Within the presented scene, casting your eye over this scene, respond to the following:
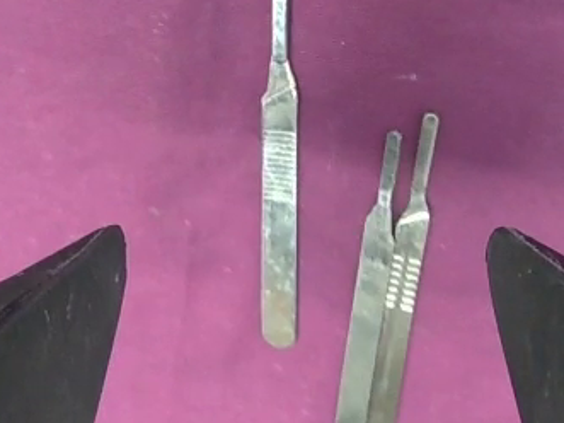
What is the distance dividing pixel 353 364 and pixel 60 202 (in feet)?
0.351

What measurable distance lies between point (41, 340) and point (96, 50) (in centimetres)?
9.4

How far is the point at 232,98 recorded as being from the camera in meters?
0.175

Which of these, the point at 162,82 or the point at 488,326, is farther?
the point at 488,326

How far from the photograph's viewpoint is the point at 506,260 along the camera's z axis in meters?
0.137

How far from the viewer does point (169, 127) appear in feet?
0.609

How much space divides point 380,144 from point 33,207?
0.379 feet

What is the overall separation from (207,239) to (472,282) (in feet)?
0.261

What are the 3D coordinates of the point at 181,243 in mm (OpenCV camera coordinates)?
(-31, 9, 210)

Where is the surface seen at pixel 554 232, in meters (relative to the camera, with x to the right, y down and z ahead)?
(0.072, 0.006, 0.174)

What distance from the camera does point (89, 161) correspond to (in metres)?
0.200

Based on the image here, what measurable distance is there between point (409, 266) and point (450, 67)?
0.205 feet

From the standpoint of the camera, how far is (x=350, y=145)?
17.4 cm

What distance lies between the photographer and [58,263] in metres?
0.123

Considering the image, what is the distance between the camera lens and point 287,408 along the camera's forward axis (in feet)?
0.802

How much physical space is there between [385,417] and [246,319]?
0.060 metres

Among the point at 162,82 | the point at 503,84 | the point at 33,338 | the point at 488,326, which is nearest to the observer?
the point at 33,338

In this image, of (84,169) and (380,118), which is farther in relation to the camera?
(84,169)

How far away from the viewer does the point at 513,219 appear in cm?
17.5

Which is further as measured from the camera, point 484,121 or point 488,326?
point 488,326

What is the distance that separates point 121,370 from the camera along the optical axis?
256mm

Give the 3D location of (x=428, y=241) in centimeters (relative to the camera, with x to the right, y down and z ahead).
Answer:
(4.1, 0.8, 18.6)

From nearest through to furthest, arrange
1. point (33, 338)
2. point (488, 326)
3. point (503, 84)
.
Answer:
point (33, 338) < point (503, 84) < point (488, 326)
